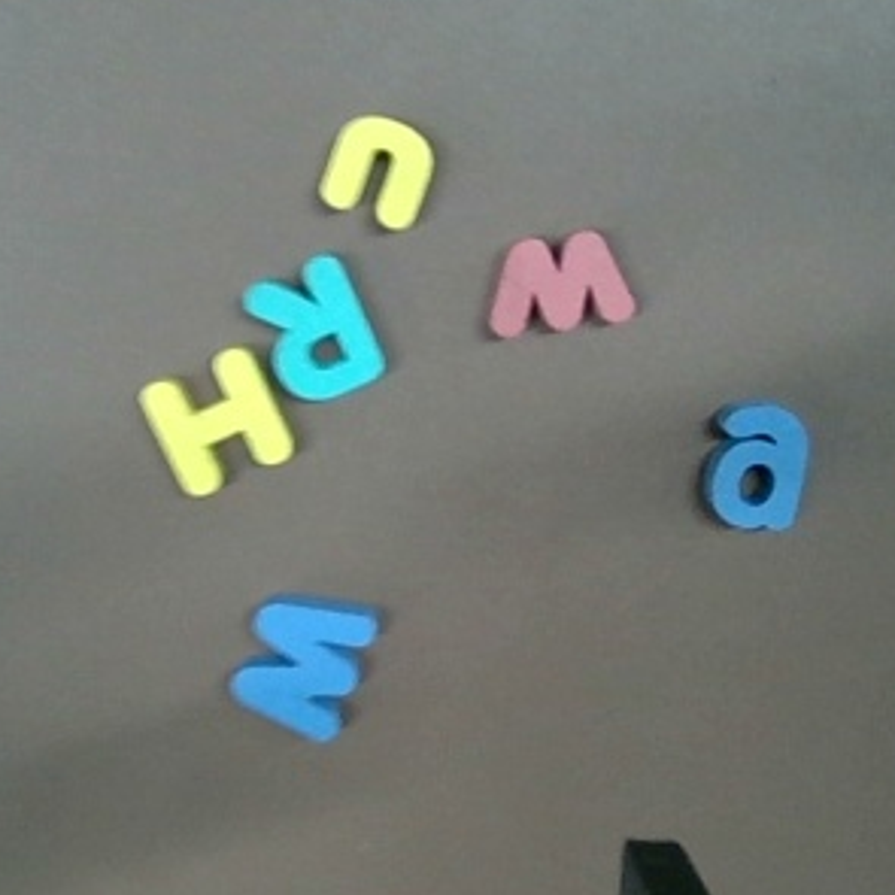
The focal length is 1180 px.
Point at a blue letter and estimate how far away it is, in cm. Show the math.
Position in the image: (753, 471)
Opposite edges: (743, 529), (768, 404)
Size in pixels = √((768 - 743)² + (529 - 404)²) = 127 px
Physical size ≈ 3.3 cm
Depth = focal length × physical size / size in pixels = 1180 × 3.3 / 127 = 30.7 cm
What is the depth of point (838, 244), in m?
0.299
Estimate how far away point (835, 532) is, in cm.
31.8
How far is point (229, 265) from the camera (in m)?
0.296
